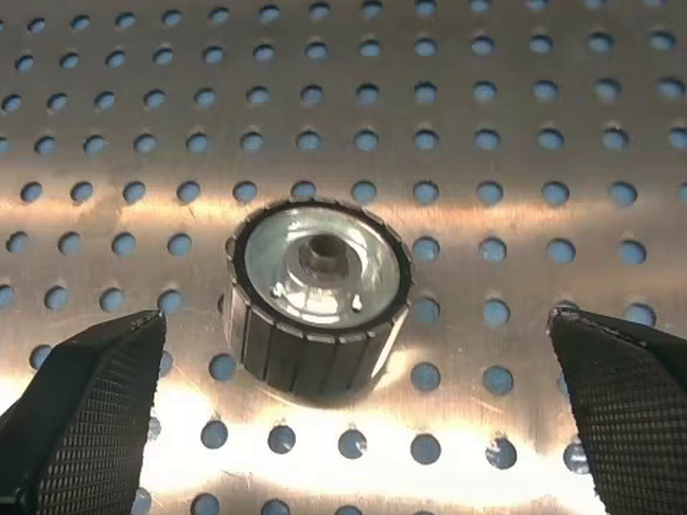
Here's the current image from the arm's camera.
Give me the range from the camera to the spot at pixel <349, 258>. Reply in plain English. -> From where the picture was taken, the spot at pixel <349, 258> is about 5.6 inches away.
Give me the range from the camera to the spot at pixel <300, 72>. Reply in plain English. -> From where the picture was taken, the spot at pixel <300, 72> is about 7.8 inches away.
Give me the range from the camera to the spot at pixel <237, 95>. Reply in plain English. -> From where the picture was taken, the spot at pixel <237, 95> is about 7.7 inches away.
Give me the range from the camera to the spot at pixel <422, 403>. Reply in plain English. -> From where the picture was taken, the spot at pixel <422, 403> is about 5.9 inches away.
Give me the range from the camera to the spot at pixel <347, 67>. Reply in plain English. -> From where the picture was taken, the spot at pixel <347, 67> is about 7.8 inches away.
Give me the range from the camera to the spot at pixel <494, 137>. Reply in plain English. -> From where the picture was taken, the spot at pixel <494, 137> is about 7.3 inches away.
